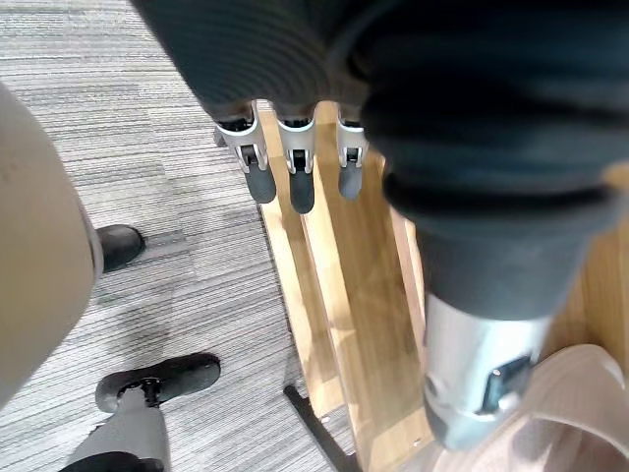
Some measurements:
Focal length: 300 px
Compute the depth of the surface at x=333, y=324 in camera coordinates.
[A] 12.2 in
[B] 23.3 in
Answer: A
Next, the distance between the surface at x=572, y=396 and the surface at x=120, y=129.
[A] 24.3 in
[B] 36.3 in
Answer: A
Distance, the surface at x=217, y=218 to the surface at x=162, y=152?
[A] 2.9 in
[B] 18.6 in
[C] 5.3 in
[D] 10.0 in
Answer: C
